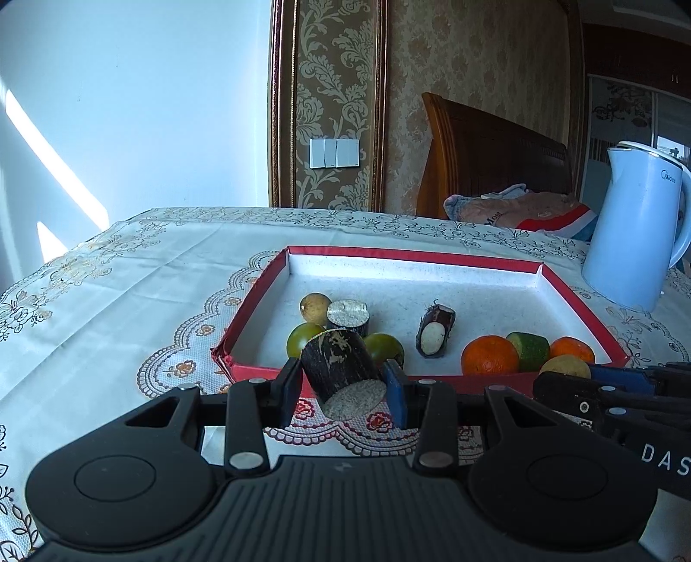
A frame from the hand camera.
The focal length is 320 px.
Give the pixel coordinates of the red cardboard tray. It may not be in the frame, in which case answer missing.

(432, 257)

